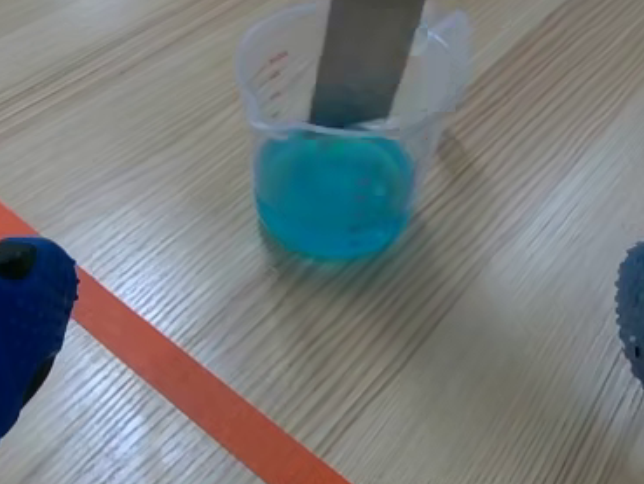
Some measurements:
front-most of point (501, 109), point (571, 388) - point (571, 388)
point (622, 84) observed depth - 43.0 centimeters
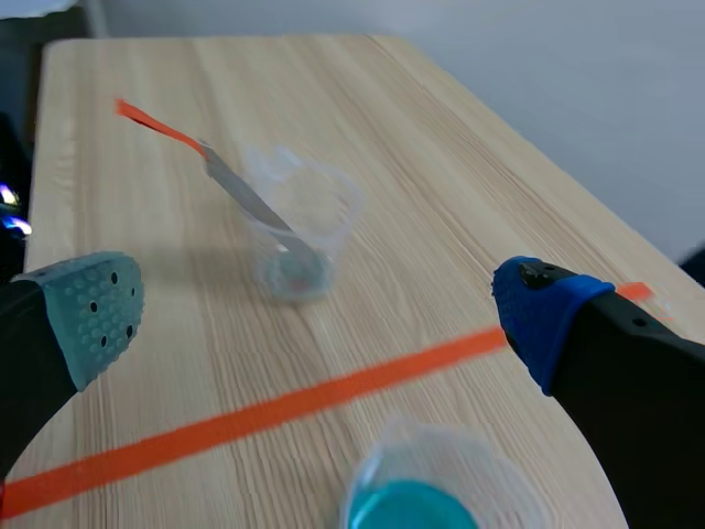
front-most of point (527, 186), point (150, 373) - point (150, 373)
point (635, 359) observed depth - 6.9 centimeters
